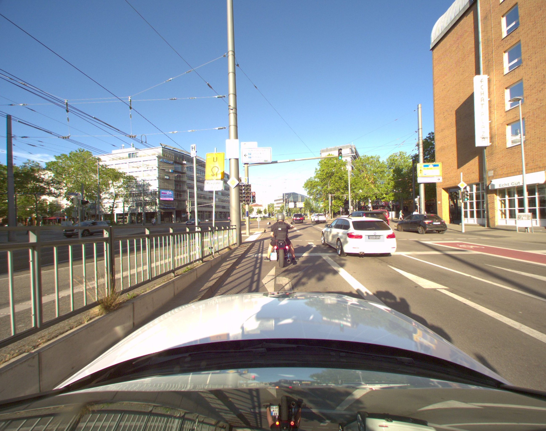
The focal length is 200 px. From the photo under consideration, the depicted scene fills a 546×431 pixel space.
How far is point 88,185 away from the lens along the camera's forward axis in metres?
49.5

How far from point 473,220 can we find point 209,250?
23752 millimetres

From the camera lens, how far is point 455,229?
16472 millimetres

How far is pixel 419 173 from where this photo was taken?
62.2ft

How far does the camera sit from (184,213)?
248 ft

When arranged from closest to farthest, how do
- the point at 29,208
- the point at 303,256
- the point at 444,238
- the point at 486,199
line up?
1. the point at 303,256
2. the point at 444,238
3. the point at 486,199
4. the point at 29,208

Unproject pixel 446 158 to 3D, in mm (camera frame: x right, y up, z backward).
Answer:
(17644, 5697, -21309)

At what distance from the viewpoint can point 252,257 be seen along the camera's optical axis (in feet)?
24.5

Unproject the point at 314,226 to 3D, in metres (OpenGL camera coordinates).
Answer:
(4.48, -1.49, -24.24)

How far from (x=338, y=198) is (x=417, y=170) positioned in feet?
174

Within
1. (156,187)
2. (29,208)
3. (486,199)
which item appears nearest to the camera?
(486,199)

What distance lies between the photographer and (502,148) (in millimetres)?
15842

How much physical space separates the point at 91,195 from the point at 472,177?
7475 centimetres

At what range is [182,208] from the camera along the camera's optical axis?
72.3 metres

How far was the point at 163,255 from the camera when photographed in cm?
357

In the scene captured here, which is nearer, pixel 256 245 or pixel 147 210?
pixel 256 245

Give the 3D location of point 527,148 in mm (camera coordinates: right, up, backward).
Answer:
(17489, 4520, -14244)

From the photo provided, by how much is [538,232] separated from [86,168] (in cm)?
7362

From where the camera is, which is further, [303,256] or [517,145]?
[517,145]

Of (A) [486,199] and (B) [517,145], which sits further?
(A) [486,199]

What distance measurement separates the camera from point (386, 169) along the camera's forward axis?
197 feet

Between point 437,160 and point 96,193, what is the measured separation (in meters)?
74.8

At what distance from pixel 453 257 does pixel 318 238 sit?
699 centimetres
